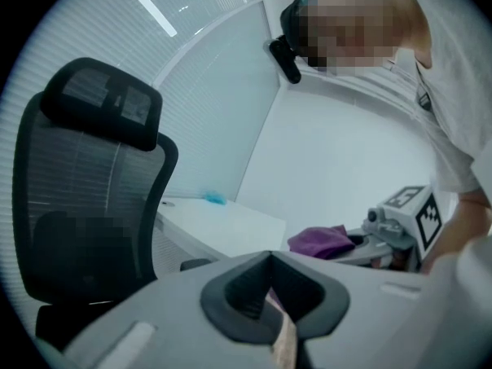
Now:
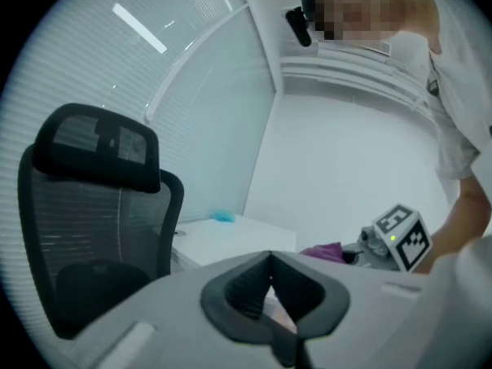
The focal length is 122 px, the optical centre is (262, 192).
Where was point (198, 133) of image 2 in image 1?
[199, 111]
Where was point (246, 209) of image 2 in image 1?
[239, 196]
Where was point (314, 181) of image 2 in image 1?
[309, 175]
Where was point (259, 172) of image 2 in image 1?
[255, 162]
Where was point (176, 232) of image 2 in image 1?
[165, 201]
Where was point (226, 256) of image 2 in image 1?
[212, 229]
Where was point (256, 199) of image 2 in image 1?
[250, 188]
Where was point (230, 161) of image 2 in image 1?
[228, 145]
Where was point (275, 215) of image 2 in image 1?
[267, 205]
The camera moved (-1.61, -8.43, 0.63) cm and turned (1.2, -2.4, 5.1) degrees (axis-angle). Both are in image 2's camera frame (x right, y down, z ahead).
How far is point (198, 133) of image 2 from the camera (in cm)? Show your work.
Match in image 1: (199, 111)
Lens distortion: too large to triangulate
Depth by eye: about 58.1 cm
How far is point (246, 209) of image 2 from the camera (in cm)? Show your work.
Match in image 1: (239, 196)
Lens distortion: small
With the camera's turn undone = (239, 196) rotated by (-1.2, 2.4, -5.1) degrees = (245, 200)
Parallax in y = 200 - 209 = -9 px, too small to triangulate
Depth by eye: about 137.9 cm
